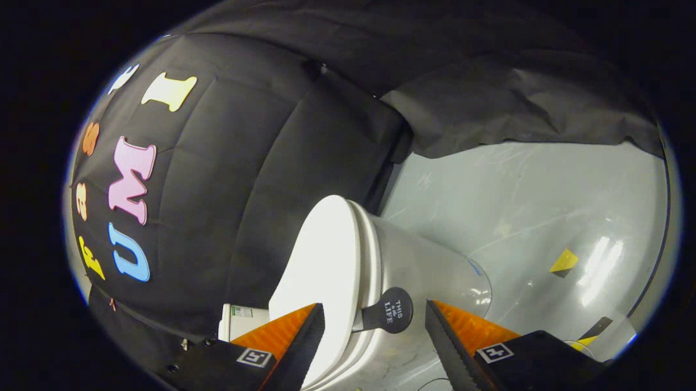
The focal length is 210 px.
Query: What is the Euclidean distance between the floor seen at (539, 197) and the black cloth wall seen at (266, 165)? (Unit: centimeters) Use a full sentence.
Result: Measured in 3D, the distance from the floor seen at (539, 197) to the black cloth wall seen at (266, 165) is 84 cm.
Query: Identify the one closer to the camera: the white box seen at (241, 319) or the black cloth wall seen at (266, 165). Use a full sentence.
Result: Depth-wise, of the white box seen at (241, 319) and the black cloth wall seen at (266, 165), the nearer is the white box.
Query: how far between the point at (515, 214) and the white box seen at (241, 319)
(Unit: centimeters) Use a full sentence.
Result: Measured point to point, the point at (515, 214) and the white box seen at (241, 319) are 82 cm apart.
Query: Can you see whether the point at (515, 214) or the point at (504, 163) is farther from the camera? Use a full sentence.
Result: Looking at the point at (515, 214) and the point at (504, 163), the one further back is the point at (504, 163).
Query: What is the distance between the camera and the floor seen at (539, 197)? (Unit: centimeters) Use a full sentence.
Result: As far as I can tell, the floor seen at (539, 197) is 39 cm from the camera.
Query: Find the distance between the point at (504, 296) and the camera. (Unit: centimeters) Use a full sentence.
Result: In this image, the depth of the point at (504, 296) is roughly 37 cm.
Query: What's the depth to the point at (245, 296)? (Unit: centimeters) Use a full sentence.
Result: Relative to the camera, the point at (245, 296) sits at a depth of 81 cm.
